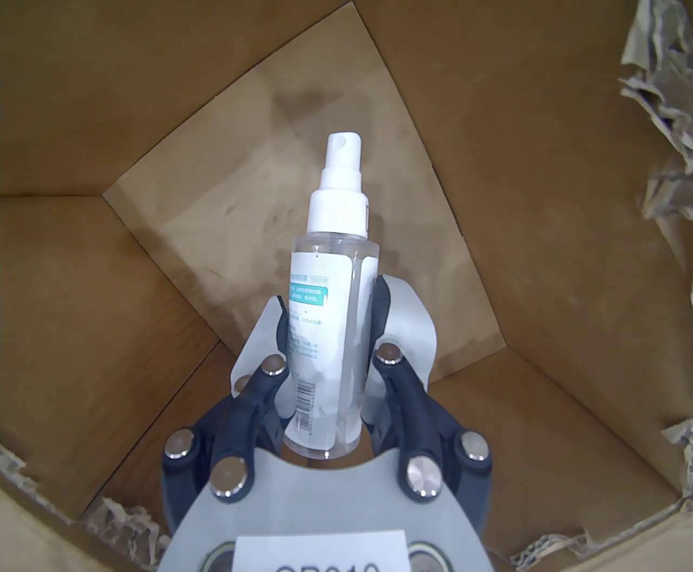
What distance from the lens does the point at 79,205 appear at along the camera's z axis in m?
0.162

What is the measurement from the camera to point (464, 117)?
0.123m

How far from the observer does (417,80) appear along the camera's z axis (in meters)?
0.140

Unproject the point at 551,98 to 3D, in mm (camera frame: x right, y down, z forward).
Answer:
(68, -61, 76)

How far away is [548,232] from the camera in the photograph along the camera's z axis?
0.112m

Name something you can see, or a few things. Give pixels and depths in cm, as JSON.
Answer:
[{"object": "open brown cardboard box", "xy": [515, 216], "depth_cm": 12.8}]

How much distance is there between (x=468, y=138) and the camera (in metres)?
0.129

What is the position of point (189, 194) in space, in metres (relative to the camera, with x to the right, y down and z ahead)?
(-0.109, -0.068, 0.187)

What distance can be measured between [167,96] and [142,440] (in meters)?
0.185

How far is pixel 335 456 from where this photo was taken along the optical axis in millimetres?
112

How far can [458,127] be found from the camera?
13.0 cm

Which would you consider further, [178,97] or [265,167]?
[265,167]

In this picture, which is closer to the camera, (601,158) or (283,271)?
(601,158)

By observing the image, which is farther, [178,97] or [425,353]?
[178,97]

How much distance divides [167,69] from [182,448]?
0.529ft

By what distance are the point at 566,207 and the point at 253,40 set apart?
17.3cm

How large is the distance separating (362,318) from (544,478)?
15.3 centimetres

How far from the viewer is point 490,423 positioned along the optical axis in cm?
19.0
